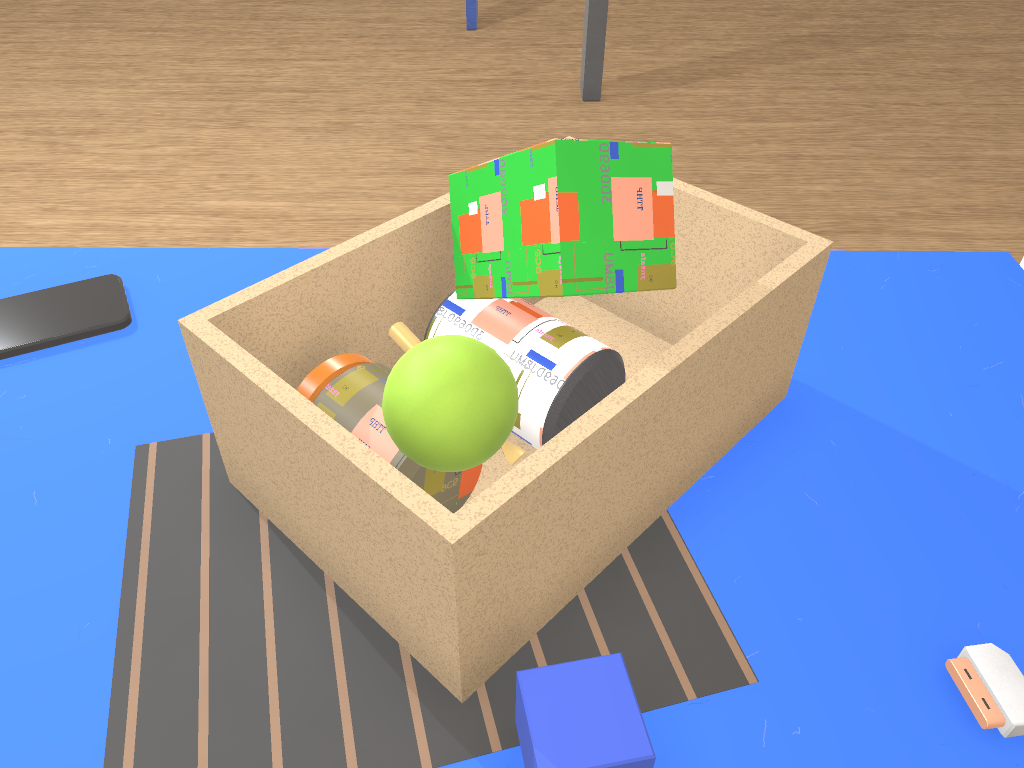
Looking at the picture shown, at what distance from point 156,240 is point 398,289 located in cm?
154.2

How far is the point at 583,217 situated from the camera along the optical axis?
0.400 m

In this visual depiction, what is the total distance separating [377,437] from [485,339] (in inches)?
3.95

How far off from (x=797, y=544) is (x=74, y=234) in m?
1.857

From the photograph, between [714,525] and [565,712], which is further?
[714,525]

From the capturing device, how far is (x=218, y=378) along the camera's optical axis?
0.409m

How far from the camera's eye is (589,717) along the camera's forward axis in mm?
334

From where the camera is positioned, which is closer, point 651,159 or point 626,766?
point 626,766

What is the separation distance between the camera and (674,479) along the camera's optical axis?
461 mm

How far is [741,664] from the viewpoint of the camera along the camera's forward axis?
403 mm

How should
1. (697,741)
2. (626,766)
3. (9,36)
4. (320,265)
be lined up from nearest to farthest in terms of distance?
1. (626,766)
2. (697,741)
3. (320,265)
4. (9,36)

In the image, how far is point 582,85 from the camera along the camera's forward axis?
8.013ft

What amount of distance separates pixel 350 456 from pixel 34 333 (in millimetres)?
370

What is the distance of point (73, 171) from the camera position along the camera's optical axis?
2084mm

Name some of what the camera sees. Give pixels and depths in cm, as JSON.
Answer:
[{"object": "box", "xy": [565, 221], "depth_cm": 39.6}]

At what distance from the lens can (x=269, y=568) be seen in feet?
1.454

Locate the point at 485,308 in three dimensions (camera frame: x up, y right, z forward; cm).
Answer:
(4.5, -1.6, 49.4)

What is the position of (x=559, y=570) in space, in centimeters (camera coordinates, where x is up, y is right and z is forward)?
(-9.0, 2.3, 39.8)
